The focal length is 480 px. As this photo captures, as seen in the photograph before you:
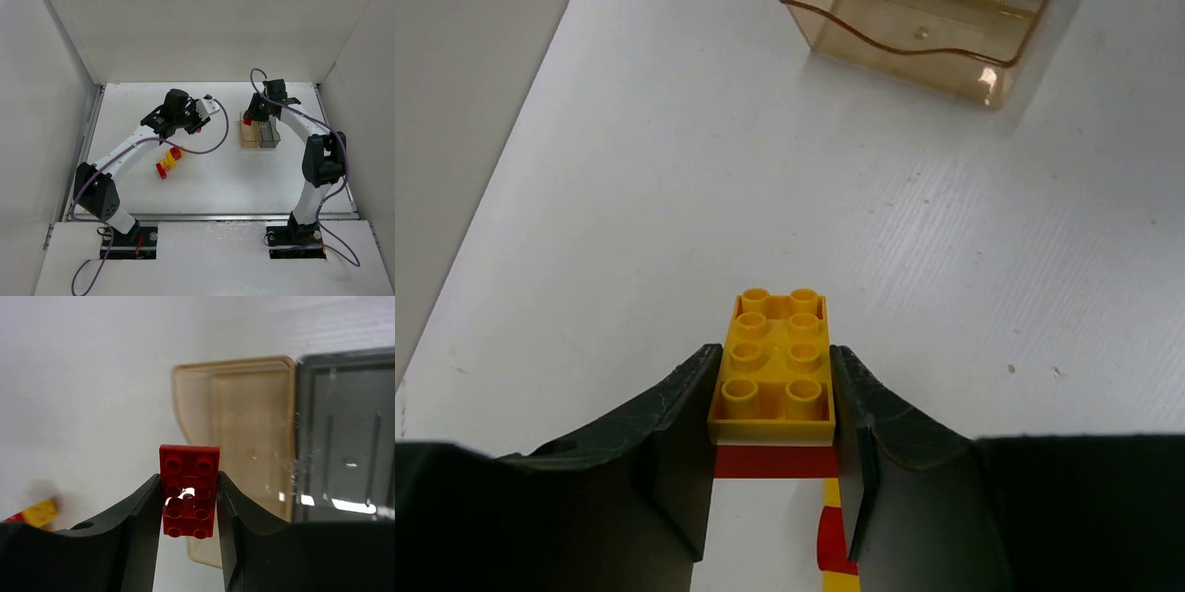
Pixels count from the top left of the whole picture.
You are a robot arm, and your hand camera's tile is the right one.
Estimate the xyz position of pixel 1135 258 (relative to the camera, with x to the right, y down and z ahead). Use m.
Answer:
(0.212, -0.028, 0.296)

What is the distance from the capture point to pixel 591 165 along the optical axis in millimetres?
425

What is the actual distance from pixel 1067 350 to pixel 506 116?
50.6 centimetres

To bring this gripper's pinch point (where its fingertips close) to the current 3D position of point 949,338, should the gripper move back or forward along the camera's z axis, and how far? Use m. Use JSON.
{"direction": "forward", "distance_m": 0.176}

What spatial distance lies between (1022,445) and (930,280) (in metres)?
0.310

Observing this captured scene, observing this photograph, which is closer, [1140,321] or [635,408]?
[635,408]

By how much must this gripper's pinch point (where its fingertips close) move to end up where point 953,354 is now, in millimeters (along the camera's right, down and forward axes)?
(113, 18, 174)

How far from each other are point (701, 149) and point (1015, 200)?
0.242 meters

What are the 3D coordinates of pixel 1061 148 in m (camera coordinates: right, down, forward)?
(0.176, -0.102, 0.313)

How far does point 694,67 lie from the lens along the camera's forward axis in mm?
401

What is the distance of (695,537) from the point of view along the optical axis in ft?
0.346

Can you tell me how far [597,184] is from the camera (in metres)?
0.420

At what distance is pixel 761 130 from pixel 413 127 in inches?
11.13

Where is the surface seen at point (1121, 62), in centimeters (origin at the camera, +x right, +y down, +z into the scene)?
(21.0, -15.5, 30.7)

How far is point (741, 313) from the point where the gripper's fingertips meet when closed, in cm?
2.1

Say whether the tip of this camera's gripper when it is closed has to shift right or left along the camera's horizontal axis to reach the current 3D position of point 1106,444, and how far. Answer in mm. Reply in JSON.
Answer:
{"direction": "right", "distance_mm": 28}

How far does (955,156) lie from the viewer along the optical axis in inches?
13.10

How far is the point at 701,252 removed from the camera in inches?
15.19

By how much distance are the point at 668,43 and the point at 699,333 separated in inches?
9.84

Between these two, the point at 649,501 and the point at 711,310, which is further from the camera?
the point at 711,310

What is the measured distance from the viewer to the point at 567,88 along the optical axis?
0.439m

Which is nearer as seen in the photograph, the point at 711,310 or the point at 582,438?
the point at 582,438

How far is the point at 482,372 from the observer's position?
1.456 feet

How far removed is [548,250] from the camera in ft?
1.415

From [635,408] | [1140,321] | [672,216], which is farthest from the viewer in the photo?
[672,216]

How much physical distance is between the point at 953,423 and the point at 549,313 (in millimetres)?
347

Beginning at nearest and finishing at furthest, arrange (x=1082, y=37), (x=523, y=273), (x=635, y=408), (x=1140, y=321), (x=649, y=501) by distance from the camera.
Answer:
(x=649, y=501) < (x=635, y=408) < (x=1140, y=321) < (x=1082, y=37) < (x=523, y=273)
